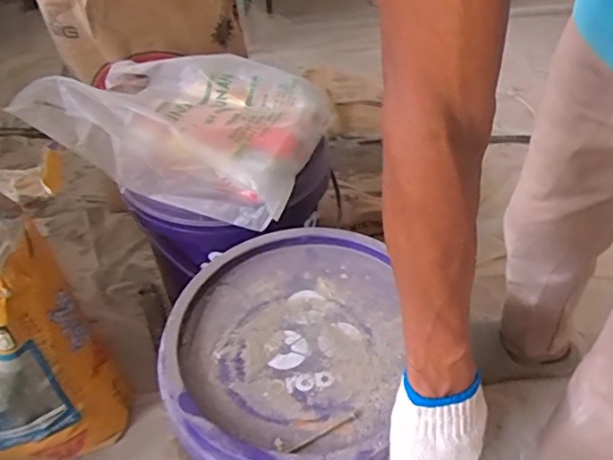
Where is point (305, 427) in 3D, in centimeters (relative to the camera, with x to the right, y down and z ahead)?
(0.1, 18.7, 53.0)

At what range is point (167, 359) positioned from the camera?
57.3cm

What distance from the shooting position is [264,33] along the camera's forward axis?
1733 millimetres

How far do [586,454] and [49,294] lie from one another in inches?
26.09

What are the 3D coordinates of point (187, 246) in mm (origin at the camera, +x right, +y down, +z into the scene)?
(-164, 23, 789)

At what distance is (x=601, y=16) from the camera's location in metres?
0.424

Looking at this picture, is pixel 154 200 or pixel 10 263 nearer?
pixel 10 263

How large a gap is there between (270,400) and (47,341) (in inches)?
12.56

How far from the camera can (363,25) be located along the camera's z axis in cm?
183.9

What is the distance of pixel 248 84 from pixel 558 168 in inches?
18.33

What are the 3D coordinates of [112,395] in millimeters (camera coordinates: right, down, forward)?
(-280, 240, 845)

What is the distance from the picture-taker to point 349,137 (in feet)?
4.209

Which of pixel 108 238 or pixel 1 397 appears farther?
pixel 108 238

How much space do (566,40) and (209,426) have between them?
1.609 feet

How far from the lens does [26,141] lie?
138.6cm

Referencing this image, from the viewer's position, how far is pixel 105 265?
43.94 inches

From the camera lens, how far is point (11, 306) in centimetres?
64.7

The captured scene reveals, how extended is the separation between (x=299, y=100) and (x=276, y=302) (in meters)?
0.296

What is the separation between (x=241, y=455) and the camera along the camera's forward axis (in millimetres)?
499

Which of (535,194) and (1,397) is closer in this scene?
(535,194)

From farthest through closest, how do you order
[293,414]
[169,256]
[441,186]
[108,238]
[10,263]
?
[108,238], [169,256], [10,263], [293,414], [441,186]

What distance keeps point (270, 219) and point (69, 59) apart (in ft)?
1.460

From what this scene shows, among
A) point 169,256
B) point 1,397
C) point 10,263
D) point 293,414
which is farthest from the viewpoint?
point 169,256
